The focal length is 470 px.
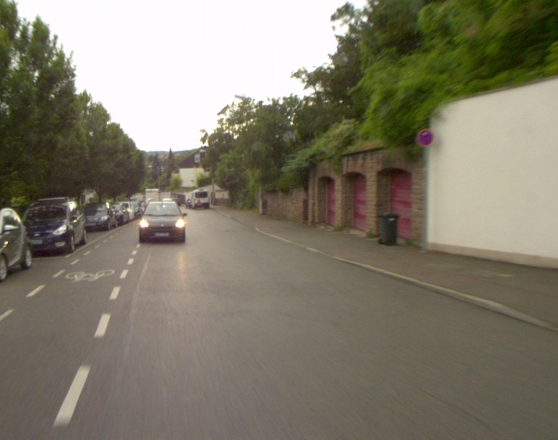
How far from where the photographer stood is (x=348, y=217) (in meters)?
19.9

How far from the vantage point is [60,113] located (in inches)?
626

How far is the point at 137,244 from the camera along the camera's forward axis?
16.5 meters

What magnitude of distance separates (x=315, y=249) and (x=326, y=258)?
87.4 inches

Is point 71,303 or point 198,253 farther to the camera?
point 198,253

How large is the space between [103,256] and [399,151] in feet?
29.3

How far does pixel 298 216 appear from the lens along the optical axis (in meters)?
26.1

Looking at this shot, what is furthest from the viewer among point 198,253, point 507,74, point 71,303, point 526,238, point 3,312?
point 198,253

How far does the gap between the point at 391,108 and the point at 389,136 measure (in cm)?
73

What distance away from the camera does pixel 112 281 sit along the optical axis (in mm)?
9262

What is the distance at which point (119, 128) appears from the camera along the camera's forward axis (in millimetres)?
36056

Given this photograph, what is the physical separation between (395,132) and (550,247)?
512cm

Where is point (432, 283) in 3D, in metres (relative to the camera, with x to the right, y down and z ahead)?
(2.60, 1.14, 9.70)

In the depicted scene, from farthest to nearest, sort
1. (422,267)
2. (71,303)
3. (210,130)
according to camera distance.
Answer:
(210,130) > (422,267) > (71,303)

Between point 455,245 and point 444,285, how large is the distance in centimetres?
320

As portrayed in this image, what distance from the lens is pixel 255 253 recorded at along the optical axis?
1453 centimetres

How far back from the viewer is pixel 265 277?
33.8 feet

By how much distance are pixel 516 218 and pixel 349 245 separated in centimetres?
616

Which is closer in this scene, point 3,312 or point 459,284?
point 3,312

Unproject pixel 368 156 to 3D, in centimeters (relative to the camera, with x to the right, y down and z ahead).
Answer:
(274, -216, 1723)

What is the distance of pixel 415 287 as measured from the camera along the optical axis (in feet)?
30.6

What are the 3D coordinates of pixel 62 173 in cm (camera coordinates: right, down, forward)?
(-1118, -241, 2248)

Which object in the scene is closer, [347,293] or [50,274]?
[347,293]
